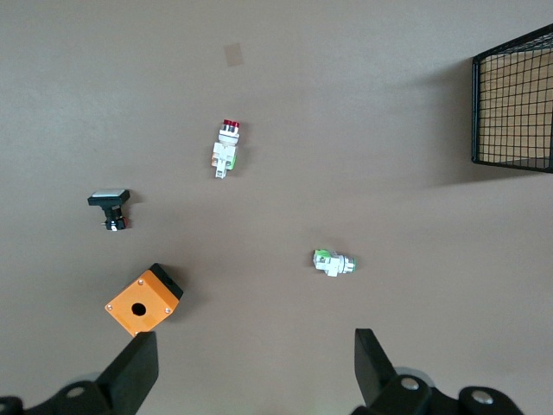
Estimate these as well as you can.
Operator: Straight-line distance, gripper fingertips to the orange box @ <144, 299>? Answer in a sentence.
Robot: Distance from the claw tips to the orange box @ <144, 299> is estimated at 0.380 m.
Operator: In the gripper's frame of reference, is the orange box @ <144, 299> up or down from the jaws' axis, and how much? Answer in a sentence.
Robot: The TCP, moving up or down in the gripper's own frame to center on the orange box @ <144, 299>, needs to go 0.095 m down.
